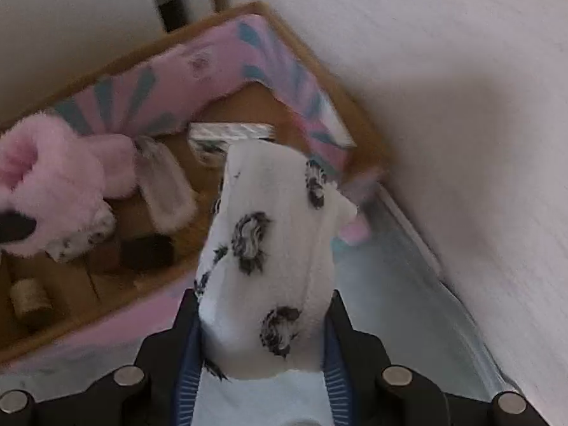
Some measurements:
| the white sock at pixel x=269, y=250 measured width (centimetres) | 4.0 |
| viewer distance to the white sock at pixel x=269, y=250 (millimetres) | 112 |
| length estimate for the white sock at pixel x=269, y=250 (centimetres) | 7.0 |
